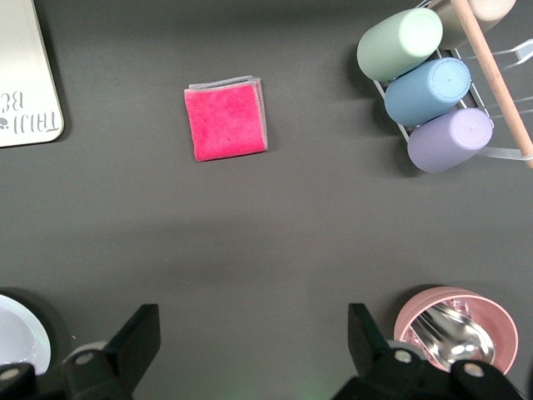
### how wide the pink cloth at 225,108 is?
Roughly 0.120m.

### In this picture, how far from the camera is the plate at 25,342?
Somewhere near 0.612m.

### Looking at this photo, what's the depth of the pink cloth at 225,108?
0.521m or so.

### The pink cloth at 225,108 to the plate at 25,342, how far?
0.584m

